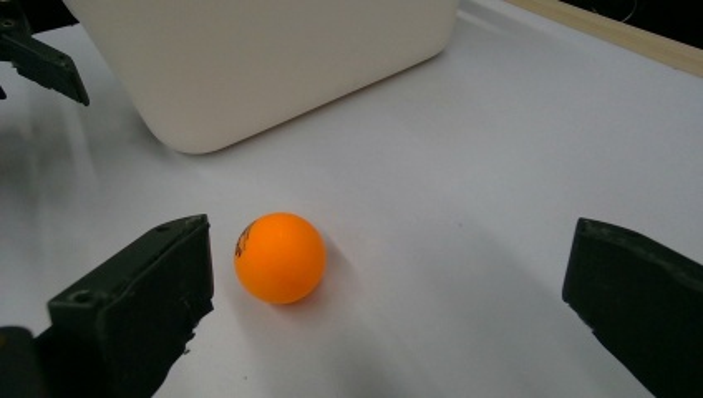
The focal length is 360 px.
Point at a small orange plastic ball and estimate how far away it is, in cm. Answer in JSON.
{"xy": [279, 256], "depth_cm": 14.7}
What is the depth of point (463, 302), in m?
0.166
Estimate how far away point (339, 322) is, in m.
0.163
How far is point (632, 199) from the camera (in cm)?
19.7
